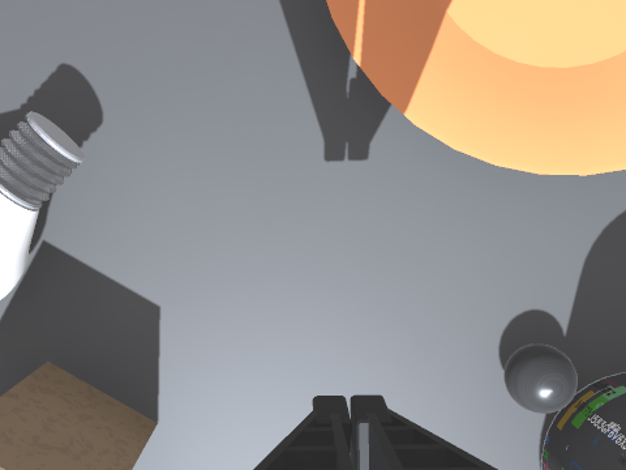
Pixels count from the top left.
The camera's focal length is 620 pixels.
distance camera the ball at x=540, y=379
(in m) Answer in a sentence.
From where the picture was taken, the ball at x=540, y=379 is about 0.233 m away.
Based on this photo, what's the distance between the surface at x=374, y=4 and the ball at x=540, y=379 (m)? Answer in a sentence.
The distance from the surface at x=374, y=4 to the ball at x=540, y=379 is 0.151 m.
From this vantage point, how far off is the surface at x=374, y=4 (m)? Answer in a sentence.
The depth of the surface at x=374, y=4 is 0.231 m.
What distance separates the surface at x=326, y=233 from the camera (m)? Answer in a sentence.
Along the camera's viewing axis, the surface at x=326, y=233 is 0.251 m out.
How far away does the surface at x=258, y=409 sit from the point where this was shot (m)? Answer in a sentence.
In this image, the depth of the surface at x=258, y=409 is roughly 0.257 m.
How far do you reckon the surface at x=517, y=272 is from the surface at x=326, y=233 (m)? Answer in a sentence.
The distance separating the surface at x=517, y=272 and the surface at x=326, y=233 is roughly 0.078 m.
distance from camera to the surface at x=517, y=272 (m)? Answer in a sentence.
Relative to the camera, the surface at x=517, y=272 sits at a depth of 0.255 m.
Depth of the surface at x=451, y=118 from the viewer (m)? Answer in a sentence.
The surface at x=451, y=118 has a depth from the camera of 0.234 m.
